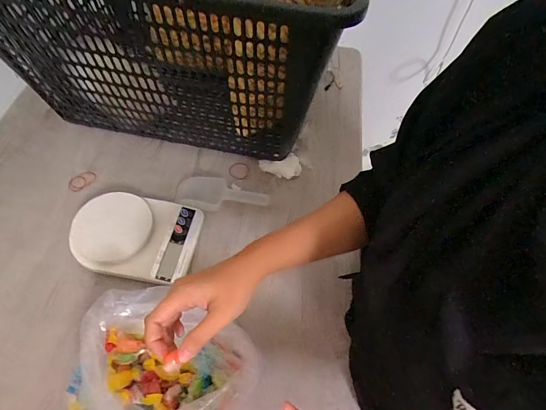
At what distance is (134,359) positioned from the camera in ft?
1.22

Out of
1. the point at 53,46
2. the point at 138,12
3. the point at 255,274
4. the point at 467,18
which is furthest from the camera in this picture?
the point at 467,18

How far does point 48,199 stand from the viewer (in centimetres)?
56.1

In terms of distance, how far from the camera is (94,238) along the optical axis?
0.49 m

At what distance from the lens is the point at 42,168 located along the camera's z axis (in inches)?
22.72

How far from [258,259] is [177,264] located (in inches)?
8.49

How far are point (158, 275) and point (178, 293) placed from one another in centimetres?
20.5

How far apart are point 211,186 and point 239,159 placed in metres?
0.10

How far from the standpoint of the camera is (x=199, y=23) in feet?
1.19

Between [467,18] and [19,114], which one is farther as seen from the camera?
[467,18]

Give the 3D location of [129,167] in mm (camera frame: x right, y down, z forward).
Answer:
(-255, -67, 605)

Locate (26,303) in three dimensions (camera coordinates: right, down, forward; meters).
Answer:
(-0.348, 0.139, 0.480)

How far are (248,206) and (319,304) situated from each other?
0.18m

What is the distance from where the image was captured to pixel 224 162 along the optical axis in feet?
2.04

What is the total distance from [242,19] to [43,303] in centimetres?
46.2

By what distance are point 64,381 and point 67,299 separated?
4.21 inches

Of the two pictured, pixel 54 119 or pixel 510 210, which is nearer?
pixel 510 210

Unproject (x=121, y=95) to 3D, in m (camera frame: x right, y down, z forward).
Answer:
(-0.227, -0.164, 0.509)

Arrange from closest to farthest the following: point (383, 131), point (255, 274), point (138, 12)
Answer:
point (255, 274), point (138, 12), point (383, 131)

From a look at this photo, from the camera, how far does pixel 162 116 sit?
0.55 meters

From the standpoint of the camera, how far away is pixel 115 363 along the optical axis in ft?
1.20

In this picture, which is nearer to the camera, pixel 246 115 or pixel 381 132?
pixel 246 115

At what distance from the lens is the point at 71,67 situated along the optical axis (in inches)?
18.75
